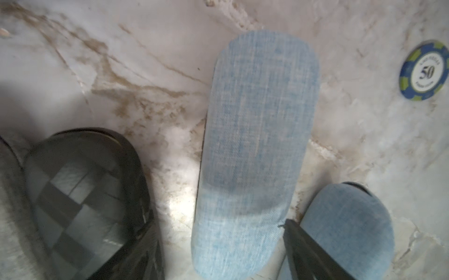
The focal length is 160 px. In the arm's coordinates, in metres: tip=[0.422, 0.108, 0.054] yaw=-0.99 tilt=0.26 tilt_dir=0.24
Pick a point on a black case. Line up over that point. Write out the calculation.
Black case: pixel (84, 189)
Going straight down, the gripper lands at: (220, 209)
Gap right in the image ≈ -0.077 m
Gap up in the image ≈ 0.025 m
Image right, in the arm's axes = (cos(yaw), sin(yaw)) = (cos(-0.99), sin(-0.99)) = (0.549, -0.836)
Image up, in the arm's axes = (-sin(yaw), cos(yaw)) = (0.836, 0.549)
Move = gap right · image right + gap up · image up = -0.077 · (0.549, -0.836) + 0.025 · (0.836, 0.549) = (-0.021, 0.078) m
Goal = tip + move = (0.422, 0.108) + (-0.021, 0.078) = (0.401, 0.186) m
Length of the move = √((-0.021)² + 0.078²) = 0.081 m
Lined up to begin with (within 0.02 m)? 0.081 ≥ 0.02, so no
